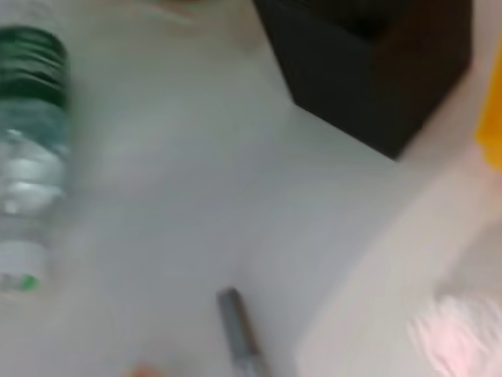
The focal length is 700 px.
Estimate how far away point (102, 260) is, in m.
0.384
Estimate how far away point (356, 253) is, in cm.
34.6
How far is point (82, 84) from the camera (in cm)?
45.7
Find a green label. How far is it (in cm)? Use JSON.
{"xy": [20, 61], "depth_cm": 40.5}
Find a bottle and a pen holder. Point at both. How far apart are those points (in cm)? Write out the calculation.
Bottle: pixel (14, 146), depth ≈ 38.3 cm
Pen holder: pixel (361, 0), depth ≈ 39.3 cm
Offset across the image ≈ 20.7 cm
Depth offset = 39.3 - 38.3 = 1.0 cm
Straight-line distance = √(offset across the image² + depth offset²) = √(20.7² + 1.0²) = 20.7 cm
